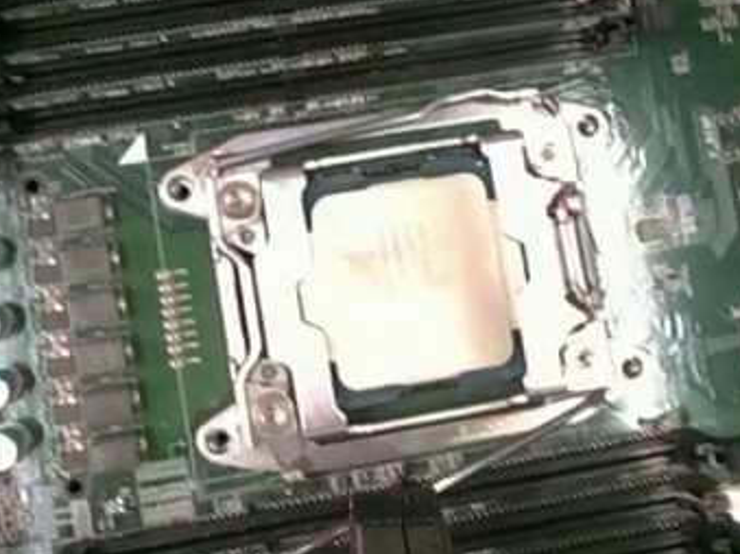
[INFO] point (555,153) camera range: 194 mm
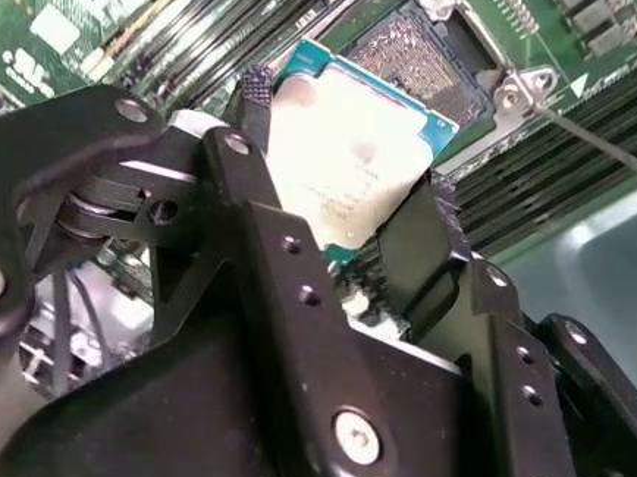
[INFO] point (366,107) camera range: 138 mm
